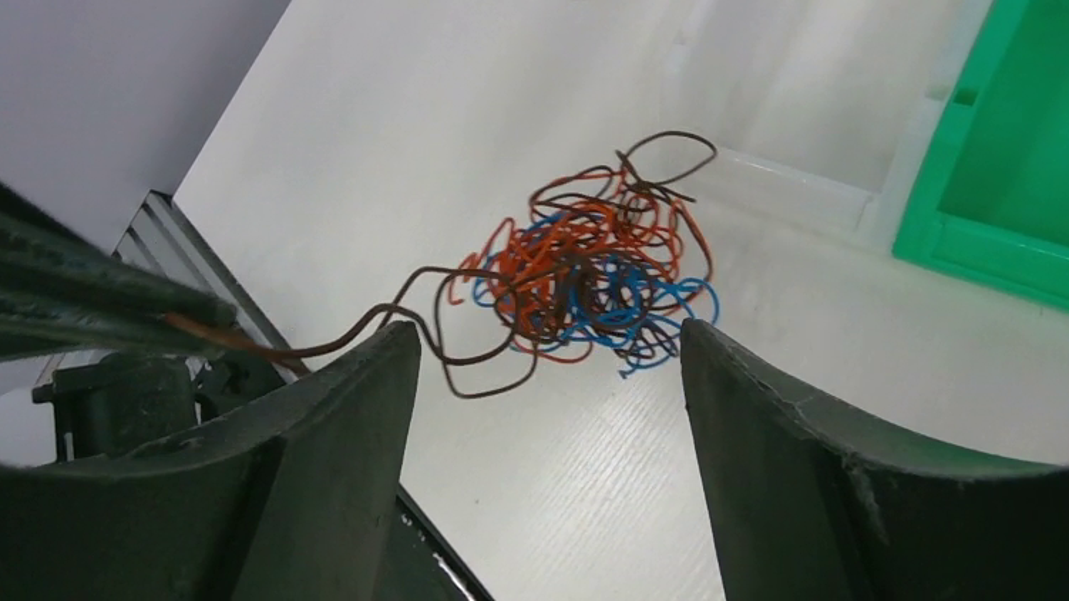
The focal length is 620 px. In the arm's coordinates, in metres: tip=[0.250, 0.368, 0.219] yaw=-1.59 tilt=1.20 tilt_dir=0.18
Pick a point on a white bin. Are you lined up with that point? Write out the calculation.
White bin: at (817, 59)
Where the gripper would land if lowered vertically: (724, 384)
Error right in the image ≈ 0.067 m
Error up in the image ≈ 0.175 m
Image right, in the arm's axes = (cos(yaw), sin(yaw)) = (cos(-1.59), sin(-1.59)) = (-0.019, -1.000)
Image up, in the arm's axes = (-sin(yaw), cos(yaw)) = (1.000, -0.019)
Move = error right × image right + error up × image up = 0.067 × (-0.019, -1.000) + 0.175 × (1.000, -0.019) = (0.174, -0.070) m
New position = tip + move = (0.250, 0.368) + (0.174, -0.070) = (0.424, 0.298) m
Length of the move = √(0.174² + (-0.070)²) = 0.188 m
Lined up (within 0.02 m)? 0.188 ≥ 0.02, so no
